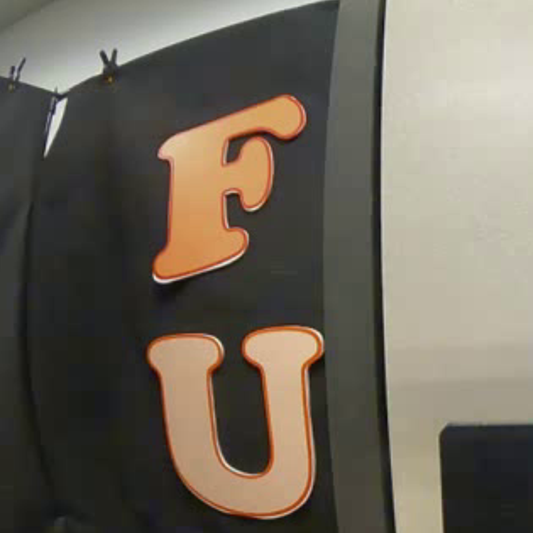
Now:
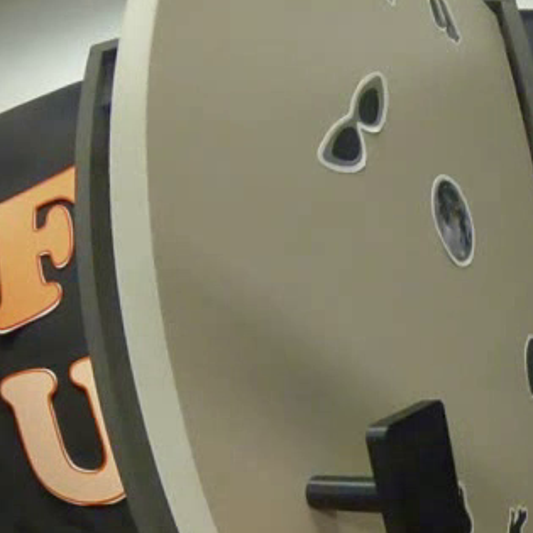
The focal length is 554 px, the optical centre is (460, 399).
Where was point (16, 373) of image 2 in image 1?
[172, 335]
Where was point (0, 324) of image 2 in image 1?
[163, 271]
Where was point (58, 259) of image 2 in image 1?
[250, 201]
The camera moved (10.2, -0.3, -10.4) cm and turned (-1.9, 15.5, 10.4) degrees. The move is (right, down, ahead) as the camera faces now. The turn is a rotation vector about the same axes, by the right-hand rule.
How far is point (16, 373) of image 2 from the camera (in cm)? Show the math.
Match in image 1: (172, 335)
Lens distortion: too large to triangulate
Depth: about 72.3 cm
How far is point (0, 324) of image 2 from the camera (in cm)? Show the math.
Match in image 1: (163, 271)
Lens distortion: too large to triangulate
Depth: about 70.6 cm
